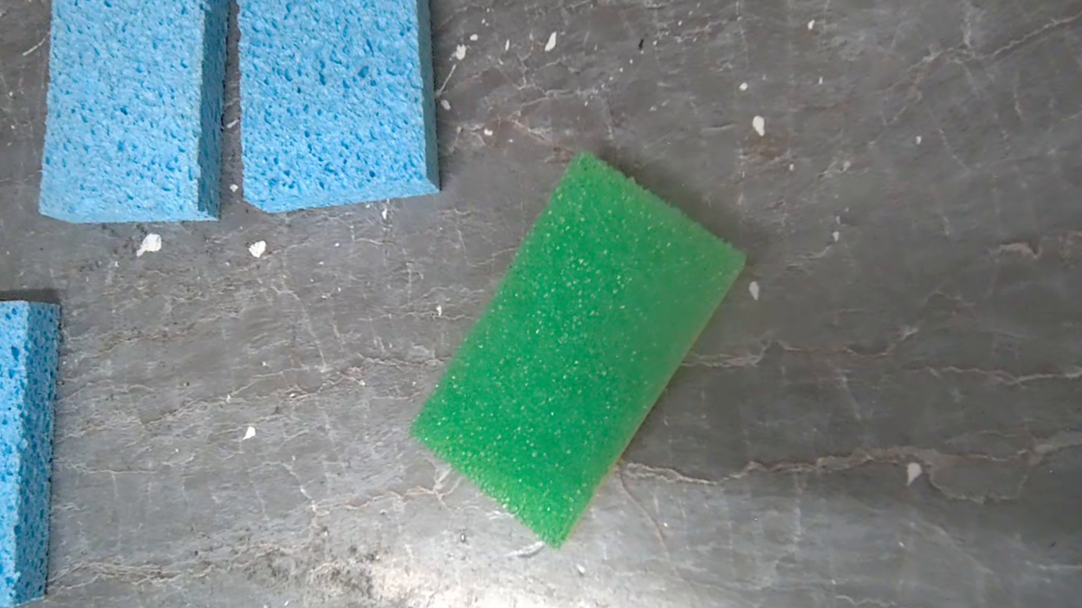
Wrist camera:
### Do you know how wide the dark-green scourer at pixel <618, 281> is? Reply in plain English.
The dark-green scourer at pixel <618, 281> measures 6.5 cm across.

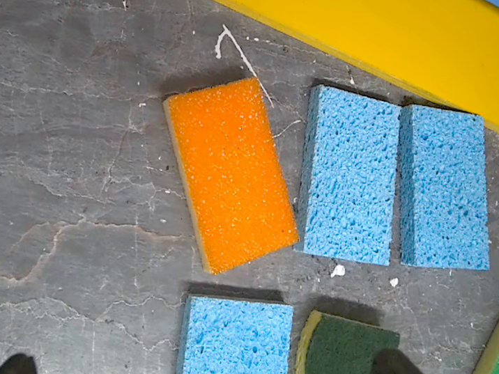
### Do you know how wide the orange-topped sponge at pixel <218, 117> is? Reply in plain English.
The orange-topped sponge at pixel <218, 117> measures 6.9 cm across.

